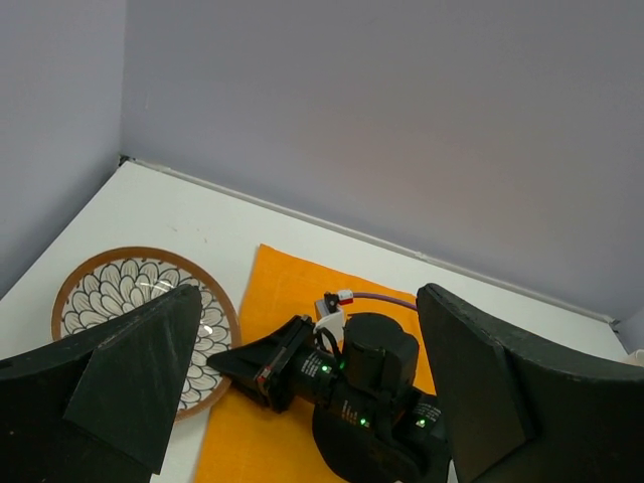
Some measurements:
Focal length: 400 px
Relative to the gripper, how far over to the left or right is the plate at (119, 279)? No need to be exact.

left 233 millimetres

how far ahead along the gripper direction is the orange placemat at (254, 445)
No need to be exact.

20 millimetres

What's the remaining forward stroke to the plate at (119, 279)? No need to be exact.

177 millimetres

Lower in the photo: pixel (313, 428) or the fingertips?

pixel (313, 428)

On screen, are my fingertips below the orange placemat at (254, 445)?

no

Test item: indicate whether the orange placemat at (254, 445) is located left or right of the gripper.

left

